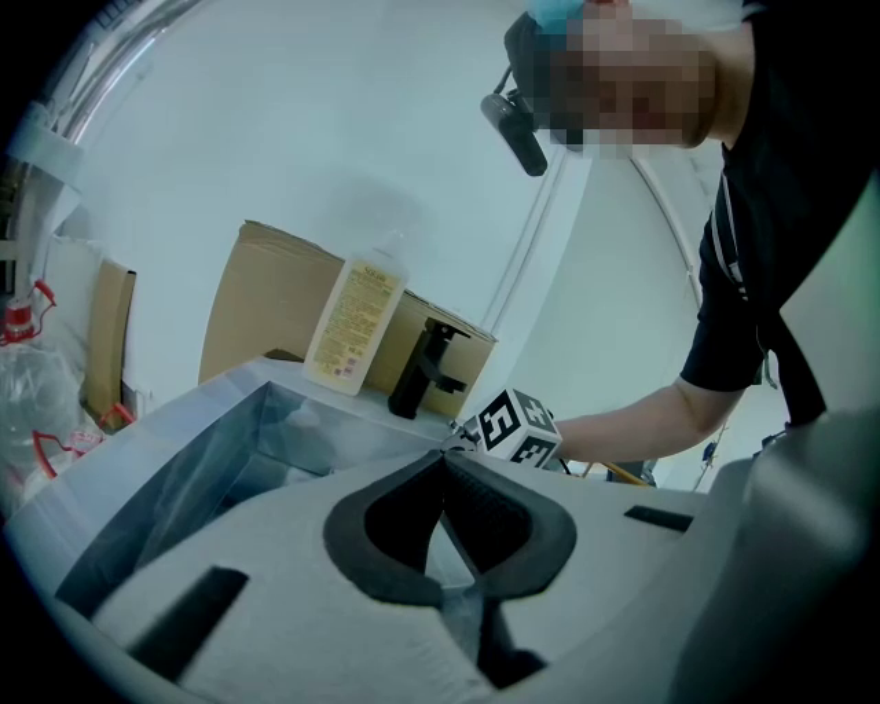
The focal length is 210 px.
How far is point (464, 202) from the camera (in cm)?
43.0
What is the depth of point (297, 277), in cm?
34.6
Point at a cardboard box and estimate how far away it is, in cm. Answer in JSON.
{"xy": [261, 303], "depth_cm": 33.5}
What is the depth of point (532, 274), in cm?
48.3
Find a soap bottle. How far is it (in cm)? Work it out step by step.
Position in the image: (356, 323)
Opposite edges: (330, 295), (388, 321)
Size in the image = sqrt((388 - 330)^2 + (321 - 295)^2) = 64 px
Actual size ≈ 9.3 cm
Depth = focal length * actual size / size in the image = 210 * 9.3 / 64 = 30.5 cm
